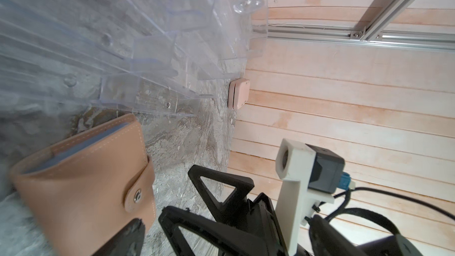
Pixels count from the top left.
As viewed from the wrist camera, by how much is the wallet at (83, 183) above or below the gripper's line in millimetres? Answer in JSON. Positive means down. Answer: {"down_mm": -3}
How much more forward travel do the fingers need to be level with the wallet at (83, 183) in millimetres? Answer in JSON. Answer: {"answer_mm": 26}
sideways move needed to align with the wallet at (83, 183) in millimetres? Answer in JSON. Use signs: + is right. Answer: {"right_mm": -99}
